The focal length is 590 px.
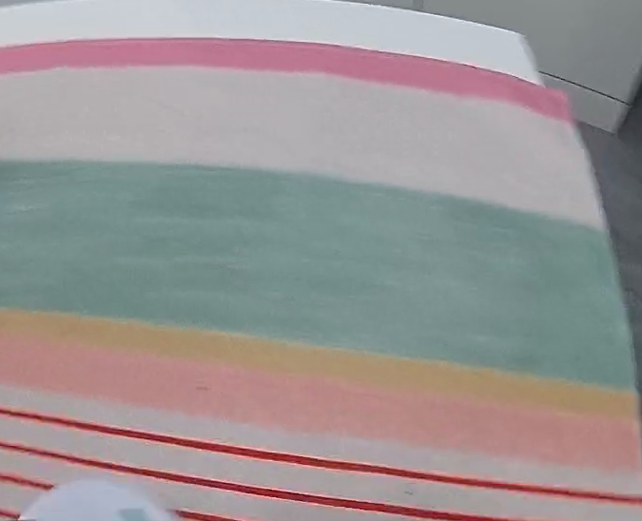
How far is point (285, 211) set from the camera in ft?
0.81

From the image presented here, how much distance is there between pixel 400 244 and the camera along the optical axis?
242mm

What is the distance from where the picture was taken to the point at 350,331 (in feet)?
0.70

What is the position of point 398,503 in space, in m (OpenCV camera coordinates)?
(0.027, 0.076, 0.177)

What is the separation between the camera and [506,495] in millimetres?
181

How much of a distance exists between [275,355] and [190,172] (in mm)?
99

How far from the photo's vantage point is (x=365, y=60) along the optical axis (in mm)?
323

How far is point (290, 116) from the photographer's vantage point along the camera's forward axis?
0.29m

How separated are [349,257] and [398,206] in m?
0.04

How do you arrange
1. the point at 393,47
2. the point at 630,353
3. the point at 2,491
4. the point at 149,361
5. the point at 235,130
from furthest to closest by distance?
the point at 393,47 > the point at 235,130 > the point at 630,353 > the point at 149,361 > the point at 2,491

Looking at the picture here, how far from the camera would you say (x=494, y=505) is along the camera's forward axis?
0.18 meters

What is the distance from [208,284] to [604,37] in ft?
3.33

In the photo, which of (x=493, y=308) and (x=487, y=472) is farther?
(x=493, y=308)

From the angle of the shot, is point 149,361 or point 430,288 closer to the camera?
point 149,361

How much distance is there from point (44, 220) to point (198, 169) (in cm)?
7.2

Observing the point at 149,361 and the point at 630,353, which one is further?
the point at 630,353

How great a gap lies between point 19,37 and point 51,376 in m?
0.26

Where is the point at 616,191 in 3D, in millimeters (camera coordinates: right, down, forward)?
(550, -150, 984)

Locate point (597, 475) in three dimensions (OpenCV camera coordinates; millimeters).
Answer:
(106, 71, 188)

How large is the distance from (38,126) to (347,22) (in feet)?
0.64

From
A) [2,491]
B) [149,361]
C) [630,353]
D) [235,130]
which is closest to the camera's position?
[2,491]

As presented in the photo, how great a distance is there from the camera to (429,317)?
0.22 m

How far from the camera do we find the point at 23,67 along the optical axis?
0.31m
